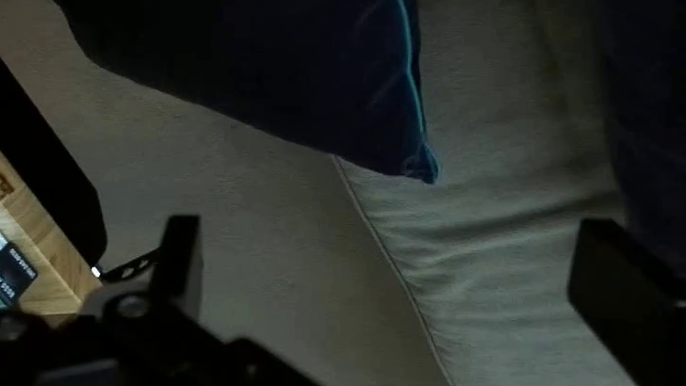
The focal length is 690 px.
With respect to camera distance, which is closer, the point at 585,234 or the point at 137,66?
the point at 585,234

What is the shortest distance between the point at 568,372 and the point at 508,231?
0.237 meters

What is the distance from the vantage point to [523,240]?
762 millimetres

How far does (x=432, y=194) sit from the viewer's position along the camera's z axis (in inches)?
29.76

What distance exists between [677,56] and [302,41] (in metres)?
0.243

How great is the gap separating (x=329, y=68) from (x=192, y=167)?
1074 mm

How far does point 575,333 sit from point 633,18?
462mm

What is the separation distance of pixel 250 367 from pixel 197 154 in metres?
1.454

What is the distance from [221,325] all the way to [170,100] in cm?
76.7

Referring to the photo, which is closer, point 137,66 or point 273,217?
point 137,66

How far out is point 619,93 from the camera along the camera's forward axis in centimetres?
50.2

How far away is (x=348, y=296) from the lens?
1689 mm

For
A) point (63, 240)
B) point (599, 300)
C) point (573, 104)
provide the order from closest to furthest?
point (599, 300) < point (63, 240) < point (573, 104)

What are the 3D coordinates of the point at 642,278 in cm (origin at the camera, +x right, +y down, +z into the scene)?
(5.6, 1.6, 14.1)

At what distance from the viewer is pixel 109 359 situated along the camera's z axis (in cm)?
10.8

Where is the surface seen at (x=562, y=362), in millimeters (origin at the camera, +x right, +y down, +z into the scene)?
(257, 202, 872)

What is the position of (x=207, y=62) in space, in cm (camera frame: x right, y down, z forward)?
(-11.0, -10.6, 54.9)

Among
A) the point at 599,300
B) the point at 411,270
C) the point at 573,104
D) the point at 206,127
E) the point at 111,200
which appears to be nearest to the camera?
the point at 599,300

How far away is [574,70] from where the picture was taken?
0.634 meters

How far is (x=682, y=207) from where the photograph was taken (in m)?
0.526

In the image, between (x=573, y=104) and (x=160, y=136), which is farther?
(x=160, y=136)

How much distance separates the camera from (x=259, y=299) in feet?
5.901

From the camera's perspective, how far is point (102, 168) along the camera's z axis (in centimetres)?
164.5
